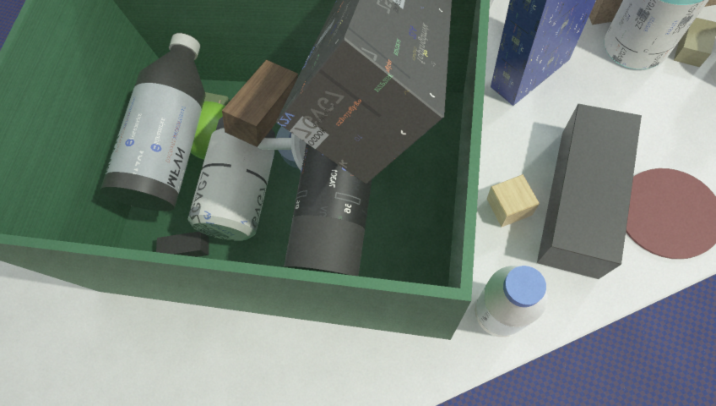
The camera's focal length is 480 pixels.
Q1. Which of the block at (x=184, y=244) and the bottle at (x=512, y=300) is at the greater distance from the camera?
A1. The block.

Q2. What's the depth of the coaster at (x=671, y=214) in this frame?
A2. 19.5 inches.

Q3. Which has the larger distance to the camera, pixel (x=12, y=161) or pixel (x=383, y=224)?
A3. Pixel (x=383, y=224).

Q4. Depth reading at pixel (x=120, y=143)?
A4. 17.9 inches.

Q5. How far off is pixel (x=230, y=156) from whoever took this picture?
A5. 18.7 inches.

